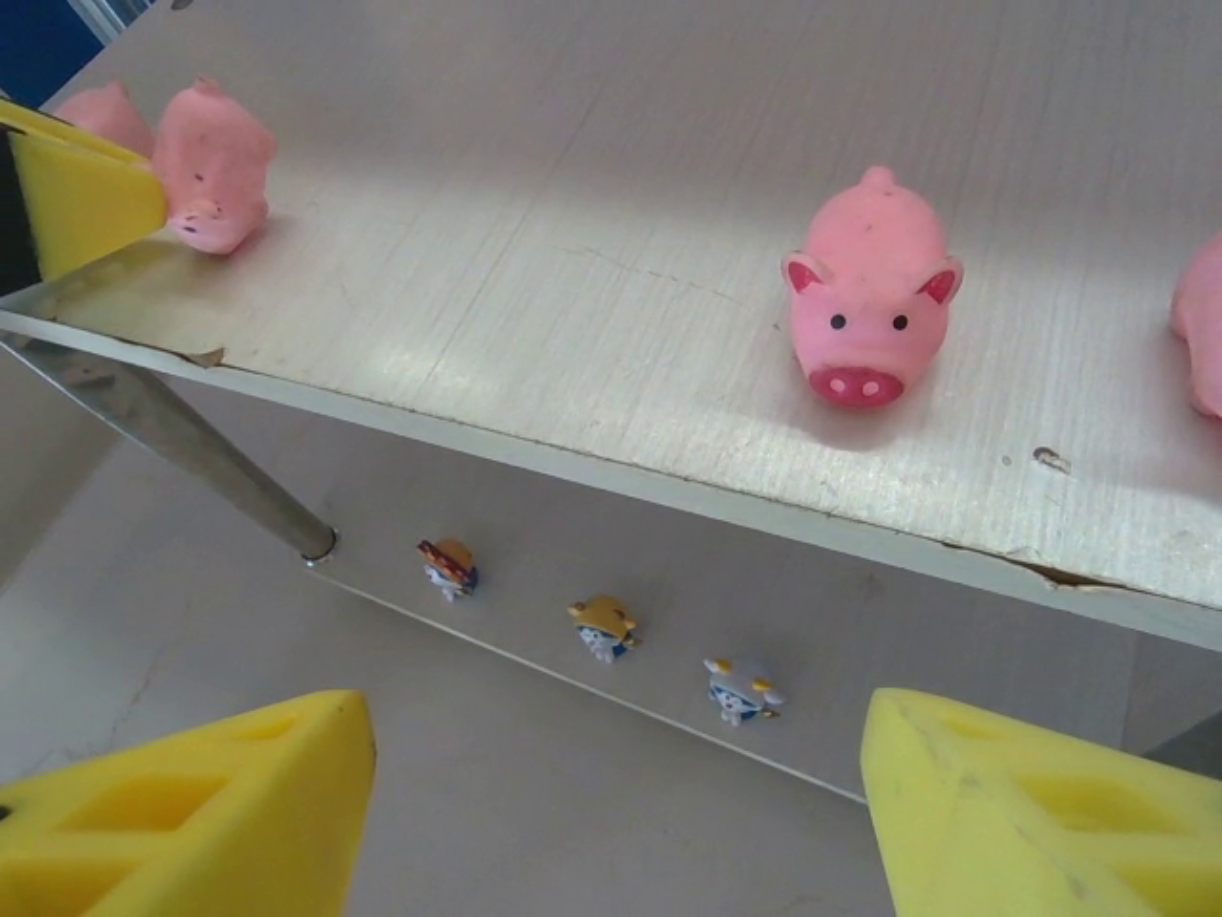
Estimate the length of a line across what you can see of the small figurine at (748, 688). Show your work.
Real size ≈ 3.3 cm
Edge pixels: (709, 694), (771, 685)
Size in pixels = √((771 - 709)² + (694 - 685)²) = 63 px
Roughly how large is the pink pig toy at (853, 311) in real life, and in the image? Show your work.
Real size ≈ 4.1 cm
Edge pixels: (804, 370), (936, 214)
Size in pixels = √((936 - 804)² + (370 - 214)²) = 204 px
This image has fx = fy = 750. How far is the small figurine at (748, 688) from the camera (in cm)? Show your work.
Depth = focal length · real size / size in pixels = 750 · 3.3 / 63 = 39.3 cm
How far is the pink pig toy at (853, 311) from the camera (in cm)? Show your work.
Depth = focal length · real size / size in pixels = 750 · 4.1 / 204 = 15.1 cm
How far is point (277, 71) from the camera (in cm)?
29.4
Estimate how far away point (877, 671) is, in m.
0.397
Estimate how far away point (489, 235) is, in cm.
21.3
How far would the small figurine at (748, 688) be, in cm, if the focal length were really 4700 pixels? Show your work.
Depth = focal length · real size / size in pixels = 4700 · 3.3 / 63 = 246.2 cm
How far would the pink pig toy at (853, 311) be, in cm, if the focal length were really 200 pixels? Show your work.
Depth = focal length · real size / size in pixels = 200 · 4.1 / 204 = 4.0 cm
